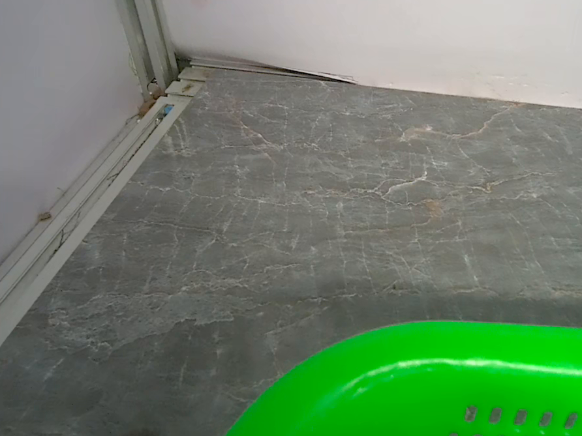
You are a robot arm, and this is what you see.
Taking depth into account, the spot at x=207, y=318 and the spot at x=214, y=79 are 25.6 cm apart.
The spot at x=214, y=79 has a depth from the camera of 43.4 cm.
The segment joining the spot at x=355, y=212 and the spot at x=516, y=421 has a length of 18.8 cm.
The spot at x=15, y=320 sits 26.1 cm from the camera.
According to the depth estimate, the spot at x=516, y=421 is 12.1 cm from the camera.
